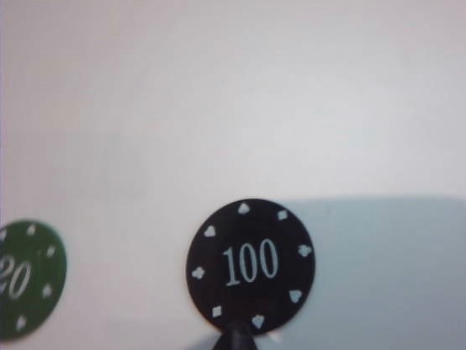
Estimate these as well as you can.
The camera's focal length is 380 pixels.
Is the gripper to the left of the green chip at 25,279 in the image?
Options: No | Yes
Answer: No
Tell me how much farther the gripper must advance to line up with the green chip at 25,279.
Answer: 2.7 centimetres.
